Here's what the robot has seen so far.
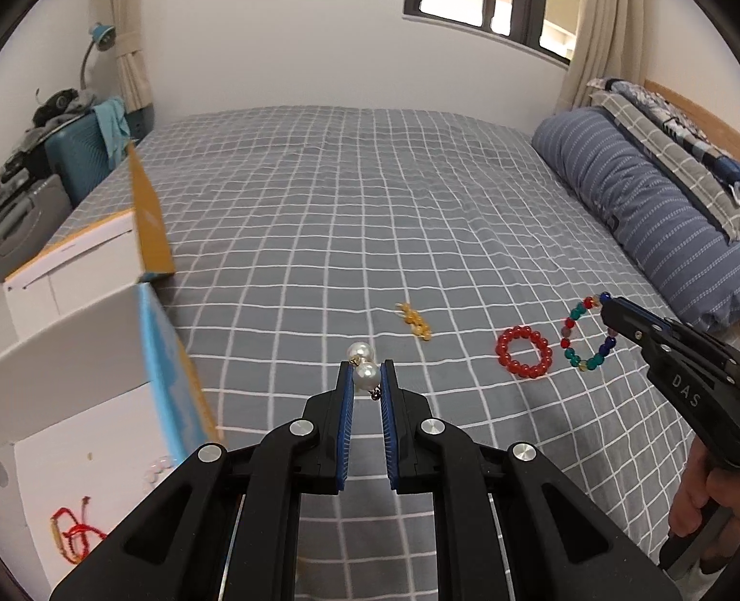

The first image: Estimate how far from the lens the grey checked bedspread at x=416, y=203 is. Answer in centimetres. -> 55.2 centimetres.
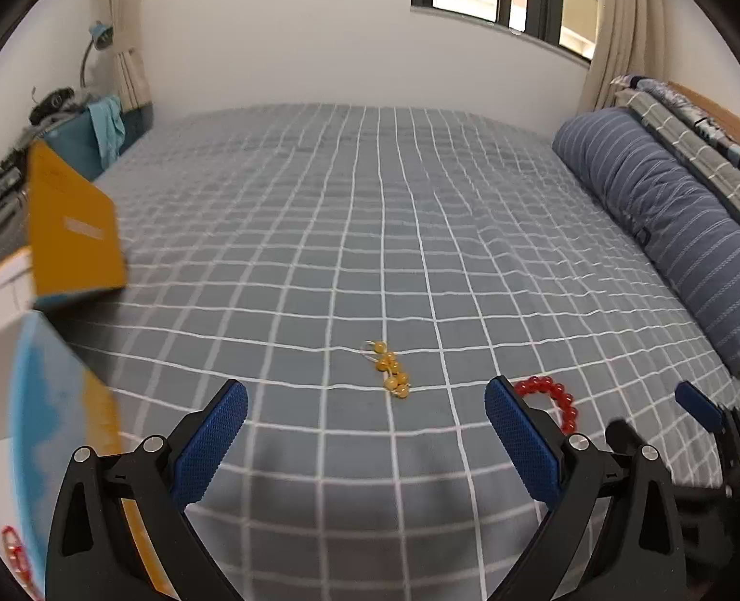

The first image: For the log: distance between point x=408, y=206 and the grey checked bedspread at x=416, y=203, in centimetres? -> 2.7 centimetres.
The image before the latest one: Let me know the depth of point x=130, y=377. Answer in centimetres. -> 21.4 centimetres.
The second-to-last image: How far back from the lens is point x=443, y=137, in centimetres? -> 80.6 centimetres.
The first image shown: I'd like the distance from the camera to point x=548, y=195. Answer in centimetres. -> 69.0 centimetres.
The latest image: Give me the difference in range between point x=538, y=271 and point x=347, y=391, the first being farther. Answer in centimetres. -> 14.4 centimetres.
